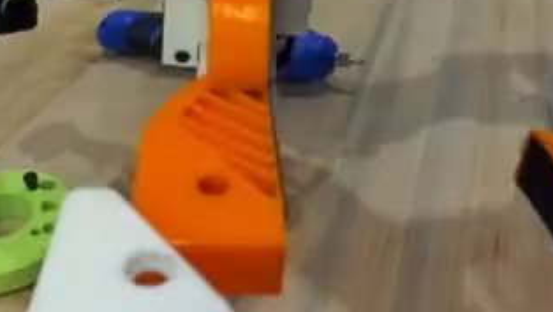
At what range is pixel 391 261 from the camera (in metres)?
0.39

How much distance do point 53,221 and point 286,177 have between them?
156 millimetres

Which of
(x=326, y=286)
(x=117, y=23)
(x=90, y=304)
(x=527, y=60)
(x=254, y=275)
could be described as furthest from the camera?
(x=527, y=60)

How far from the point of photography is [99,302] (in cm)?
12.4

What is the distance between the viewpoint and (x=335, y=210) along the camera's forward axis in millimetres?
418

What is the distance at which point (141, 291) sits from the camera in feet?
0.42

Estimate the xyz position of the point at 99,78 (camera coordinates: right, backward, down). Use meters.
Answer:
(-0.148, -0.525, -0.065)

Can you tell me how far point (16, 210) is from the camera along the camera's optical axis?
1.265 feet

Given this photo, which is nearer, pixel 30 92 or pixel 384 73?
pixel 30 92

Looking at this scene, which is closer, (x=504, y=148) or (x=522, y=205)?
(x=522, y=205)

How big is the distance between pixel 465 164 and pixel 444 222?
2.60 inches

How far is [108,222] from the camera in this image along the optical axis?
0.16m

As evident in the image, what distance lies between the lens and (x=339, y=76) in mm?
548

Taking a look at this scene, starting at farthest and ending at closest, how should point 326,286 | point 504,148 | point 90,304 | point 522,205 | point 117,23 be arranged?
point 117,23, point 504,148, point 522,205, point 326,286, point 90,304

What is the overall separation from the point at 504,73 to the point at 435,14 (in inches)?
4.51

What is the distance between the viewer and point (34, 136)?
18.07 inches

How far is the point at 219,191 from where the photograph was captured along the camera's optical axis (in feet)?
0.53

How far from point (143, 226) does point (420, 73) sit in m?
0.44

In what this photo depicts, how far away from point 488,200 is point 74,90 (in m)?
0.32

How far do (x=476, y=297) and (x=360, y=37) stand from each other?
0.989ft

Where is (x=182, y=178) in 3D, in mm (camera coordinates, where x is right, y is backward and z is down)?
(-23, -159, 6)

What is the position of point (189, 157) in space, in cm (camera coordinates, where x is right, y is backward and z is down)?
(-2.3, -16.5, 0.0)

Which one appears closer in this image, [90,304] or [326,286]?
[90,304]
